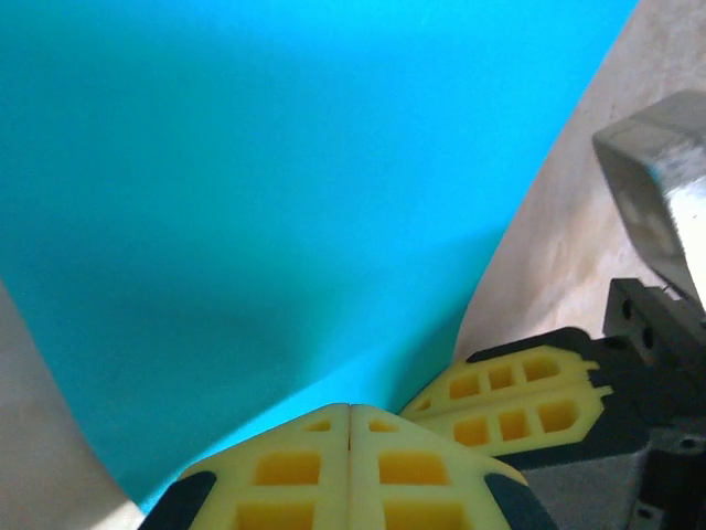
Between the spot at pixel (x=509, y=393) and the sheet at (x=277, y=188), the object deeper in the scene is the spot at pixel (x=509, y=393).
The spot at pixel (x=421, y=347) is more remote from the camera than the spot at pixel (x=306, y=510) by 8.5cm.
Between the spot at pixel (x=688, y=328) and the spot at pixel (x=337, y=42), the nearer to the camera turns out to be the spot at pixel (x=337, y=42).
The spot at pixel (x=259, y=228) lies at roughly 9.1cm from the camera.
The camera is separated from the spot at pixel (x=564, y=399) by 11.4cm.
